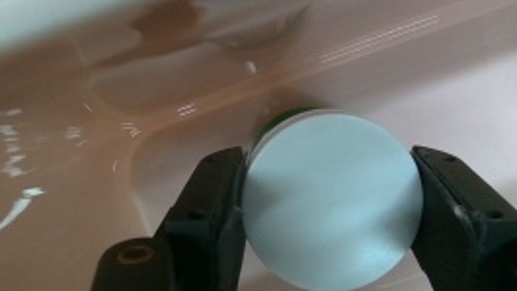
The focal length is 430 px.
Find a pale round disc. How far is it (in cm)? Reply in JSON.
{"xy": [330, 186], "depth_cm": 8.8}
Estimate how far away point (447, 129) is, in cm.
15.5
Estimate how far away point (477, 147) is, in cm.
15.7
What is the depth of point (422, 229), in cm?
9.2
